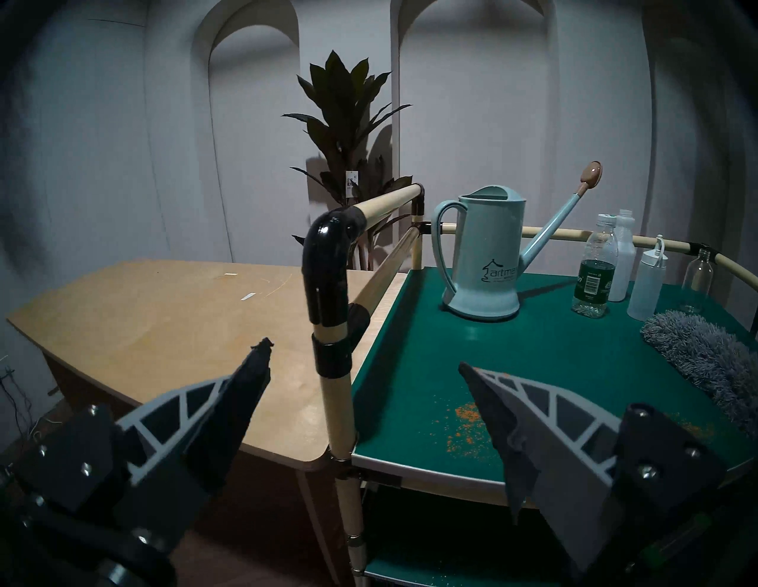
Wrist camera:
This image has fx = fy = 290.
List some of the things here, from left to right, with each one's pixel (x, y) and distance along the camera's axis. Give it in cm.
- green potted plant: [344, 98]; 114.7 cm
- light blue watering can: [488, 262]; 46.8 cm
- clear plastic bottle: [592, 287]; 47.1 cm
- white squeeze bottle: [624, 223]; 50.2 cm
- white plastic bottle: [650, 274]; 43.6 cm

